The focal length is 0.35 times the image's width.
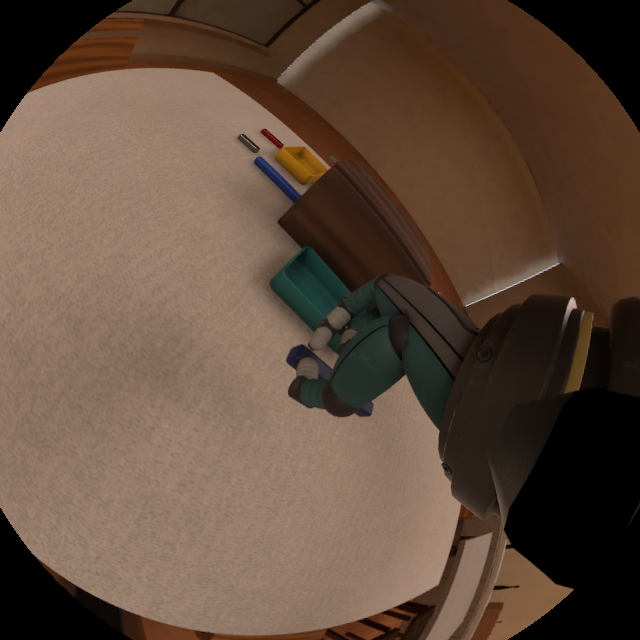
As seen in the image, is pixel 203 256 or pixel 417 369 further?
pixel 203 256

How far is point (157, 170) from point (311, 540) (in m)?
0.512

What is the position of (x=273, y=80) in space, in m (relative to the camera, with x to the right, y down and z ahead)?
(-1.260, -6.489, 3.434)

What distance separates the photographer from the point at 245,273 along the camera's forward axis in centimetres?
25.5

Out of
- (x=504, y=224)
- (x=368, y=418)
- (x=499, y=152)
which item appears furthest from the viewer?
(x=504, y=224)

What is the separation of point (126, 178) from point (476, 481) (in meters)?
0.371

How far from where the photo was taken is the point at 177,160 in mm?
225

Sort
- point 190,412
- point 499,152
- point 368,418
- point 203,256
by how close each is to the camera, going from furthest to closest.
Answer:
1. point 499,152
2. point 368,418
3. point 203,256
4. point 190,412

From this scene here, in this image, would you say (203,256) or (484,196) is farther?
(484,196)

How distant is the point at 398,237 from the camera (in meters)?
0.275

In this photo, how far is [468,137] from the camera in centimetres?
341.4

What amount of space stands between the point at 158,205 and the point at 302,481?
361 mm

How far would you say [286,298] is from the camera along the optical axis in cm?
27.1

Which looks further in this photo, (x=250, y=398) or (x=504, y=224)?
(x=504, y=224)

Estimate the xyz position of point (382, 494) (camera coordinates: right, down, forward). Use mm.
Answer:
(100, 279, 272)

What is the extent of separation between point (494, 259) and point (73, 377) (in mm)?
7807

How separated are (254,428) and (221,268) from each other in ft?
0.579

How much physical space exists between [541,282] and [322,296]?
7692 millimetres

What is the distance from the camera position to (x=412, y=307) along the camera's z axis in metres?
0.077

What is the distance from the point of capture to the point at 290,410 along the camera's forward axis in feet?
0.760

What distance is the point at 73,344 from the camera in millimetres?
102

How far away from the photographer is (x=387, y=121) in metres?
3.992

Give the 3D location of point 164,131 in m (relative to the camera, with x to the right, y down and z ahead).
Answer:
(-0.265, -0.321, 0.216)
